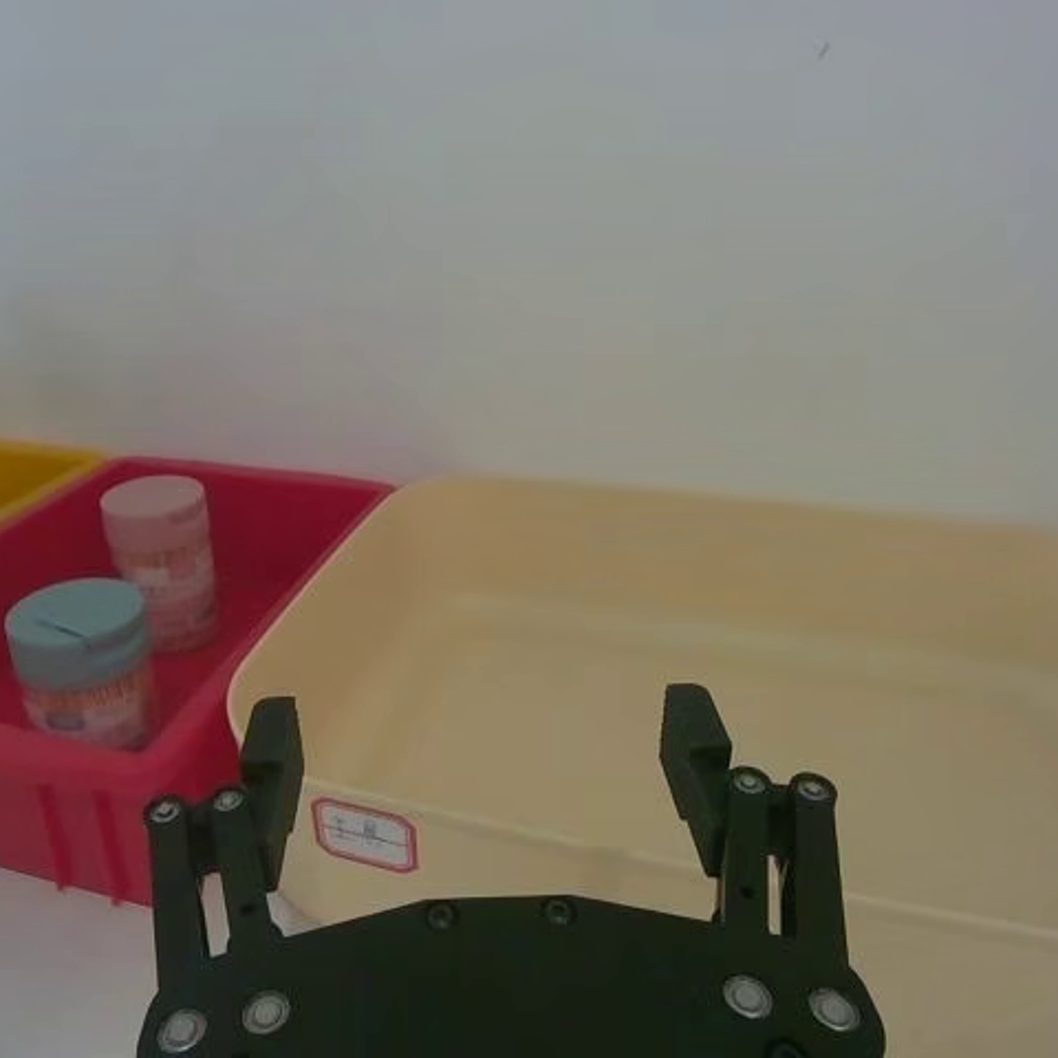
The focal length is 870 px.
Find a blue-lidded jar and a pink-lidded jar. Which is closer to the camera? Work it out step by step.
Blue-lidded jar: pixel (78, 633), depth ≈ 30.7 cm
Pink-lidded jar: pixel (157, 516), depth ≈ 40.4 cm
Compare the depths: 30.7 < 40.4
Closer: blue-lidded jar
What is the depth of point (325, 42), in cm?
39.9
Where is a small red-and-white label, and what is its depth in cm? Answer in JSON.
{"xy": [386, 832], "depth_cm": 22.7}
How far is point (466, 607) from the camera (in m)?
0.47
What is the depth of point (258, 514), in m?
0.49
